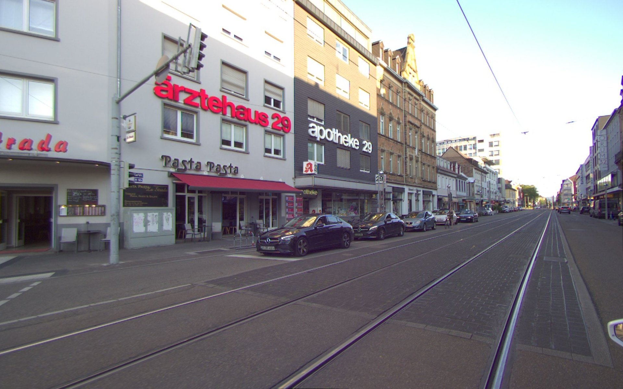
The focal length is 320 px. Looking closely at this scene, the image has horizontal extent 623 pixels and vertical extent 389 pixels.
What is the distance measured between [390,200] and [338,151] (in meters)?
11.7

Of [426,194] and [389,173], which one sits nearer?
[389,173]

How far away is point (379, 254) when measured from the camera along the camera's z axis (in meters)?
9.71

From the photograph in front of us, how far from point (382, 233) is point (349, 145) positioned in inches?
518

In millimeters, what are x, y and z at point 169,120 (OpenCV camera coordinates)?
(-6957, -3545, 15419)

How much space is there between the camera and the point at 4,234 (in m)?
12.5

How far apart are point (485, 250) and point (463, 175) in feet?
202

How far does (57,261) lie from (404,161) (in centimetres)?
3544

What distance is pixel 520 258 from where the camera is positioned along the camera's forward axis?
29.0 feet

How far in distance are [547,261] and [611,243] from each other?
6.89 meters

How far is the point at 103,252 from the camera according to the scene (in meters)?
11.4

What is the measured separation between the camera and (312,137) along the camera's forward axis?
24.2m

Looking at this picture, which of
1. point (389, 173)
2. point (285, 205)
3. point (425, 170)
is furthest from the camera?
point (425, 170)

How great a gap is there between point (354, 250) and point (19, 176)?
12351mm

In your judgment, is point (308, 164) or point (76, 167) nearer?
point (76, 167)

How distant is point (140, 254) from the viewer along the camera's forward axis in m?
11.1

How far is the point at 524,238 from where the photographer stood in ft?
45.0

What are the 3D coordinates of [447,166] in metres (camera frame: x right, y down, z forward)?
(25.04, -5.48, 59.68)

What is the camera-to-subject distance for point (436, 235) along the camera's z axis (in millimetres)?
15576

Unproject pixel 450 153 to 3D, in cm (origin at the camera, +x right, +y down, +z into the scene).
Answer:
(3307, -1008, 7739)

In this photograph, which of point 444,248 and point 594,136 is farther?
point 594,136

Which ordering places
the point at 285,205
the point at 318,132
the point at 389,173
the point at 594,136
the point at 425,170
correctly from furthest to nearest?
1. the point at 594,136
2. the point at 425,170
3. the point at 389,173
4. the point at 318,132
5. the point at 285,205

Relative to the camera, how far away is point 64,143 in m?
12.2
